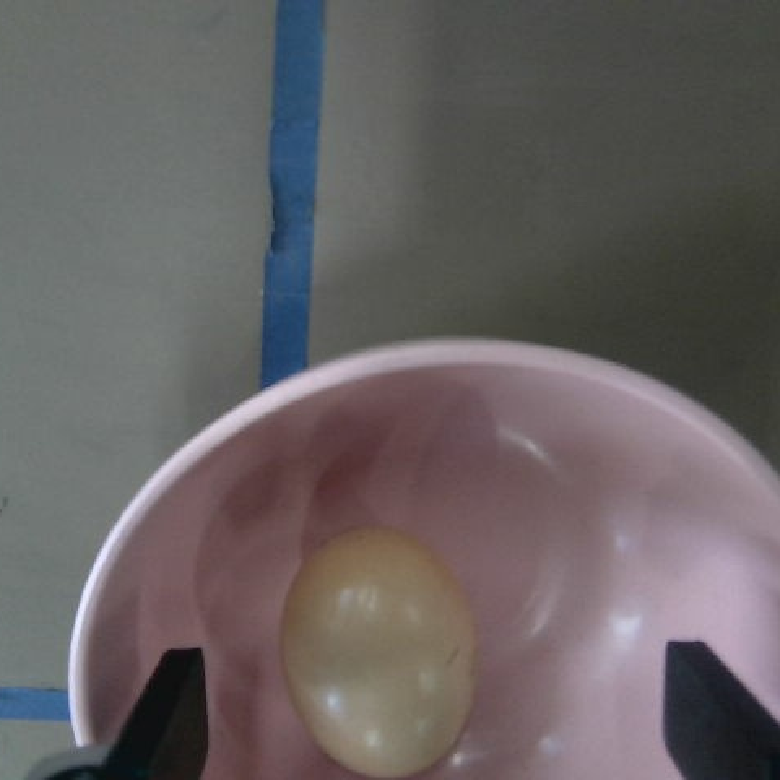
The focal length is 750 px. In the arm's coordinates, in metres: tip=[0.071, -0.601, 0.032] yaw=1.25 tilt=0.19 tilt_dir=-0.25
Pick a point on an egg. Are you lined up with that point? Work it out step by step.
Egg: at (377, 621)
Going straight down, the gripper lands at: (428, 662)
Error right in the image: about -0.011 m
Error up in the image: about 0.011 m
Image right, in the arm's axes = (cos(yaw), sin(yaw)) = (cos(1.25), sin(1.25)) = (0.315, 0.949)
Image up, in the arm's axes = (-sin(yaw), cos(yaw)) = (-0.949, 0.315)
Move = error right * image right + error up * image up = -0.011 * (0.315, 0.949) + 0.011 * (-0.949, 0.315) = (-0.014, -0.007) m
New position = tip + move = (0.071, -0.601) + (-0.014, -0.007) = (0.057, -0.608) m
Distance to move = sqrt((-0.014)^2 + (-0.007)^2) = 0.016 m
Lined up (within 0.02 m)? 0.016 < 0.02, so yes
